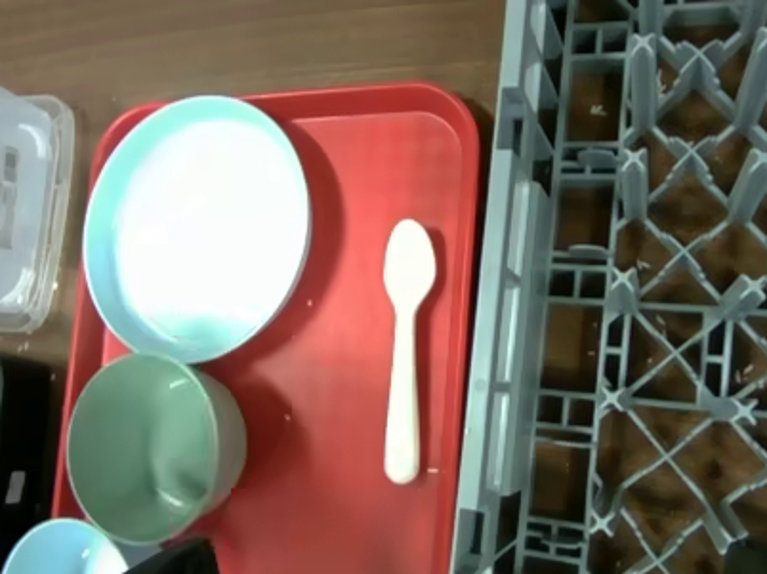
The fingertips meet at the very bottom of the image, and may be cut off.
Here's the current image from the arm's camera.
**How much does the wrist need to advance for the fingertips to be even with the round plate seen at (197, 218)? (in inches) Tell me briefly.**
The round plate seen at (197, 218): 14.1 inches.

**Please say if the red tray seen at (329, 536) is on the left or right of the tool. Answer in a sentence.**
That's left.

**How far must the arm move sideways so the gripper is aligned with the round plate seen at (197, 218)? (in inches) Answer in a sentence.**
It's 7.6 inches to the left.

**Quick check: fingertips to the red tray, along the approach axis, how far? (in inches) Tell me briefly.**
About 9.0 inches, forward only.

